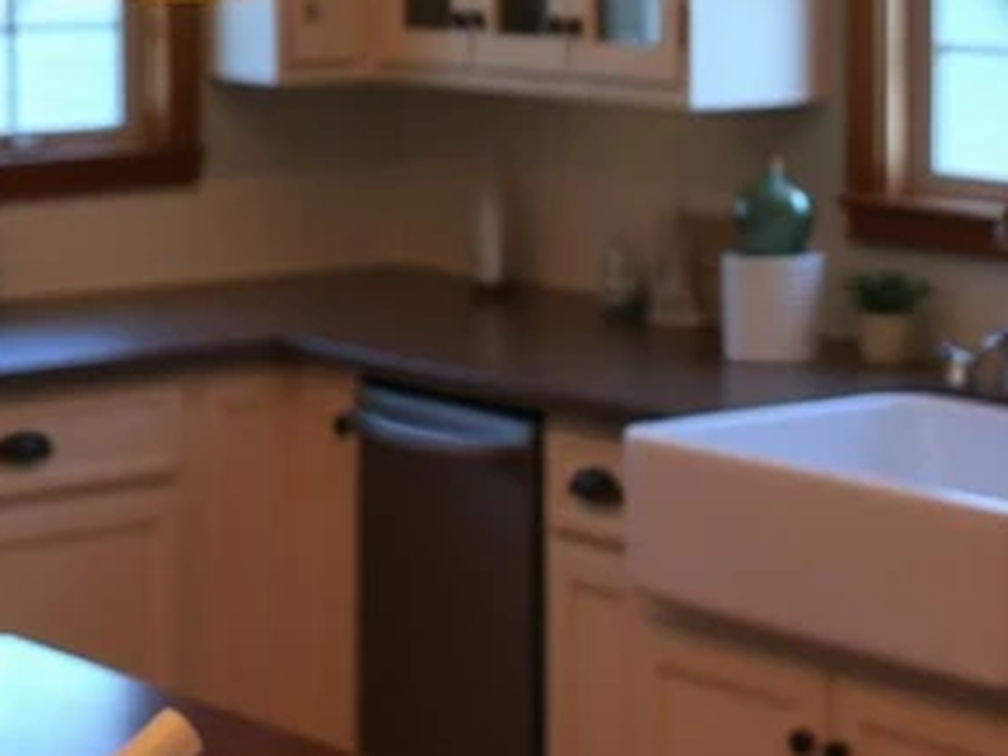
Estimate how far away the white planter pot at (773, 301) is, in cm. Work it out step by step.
Endpoints: (772, 256), (772, 366)
Physical size ≈ 16.6 cm
Size in the image = 366 − 256 = 110 px
Focal length ≈ 3090 px
Distance from the camera = focal length × physical size ÷ size in the image = 3090 × 16.6 ÷ 110 = 466.3 cm
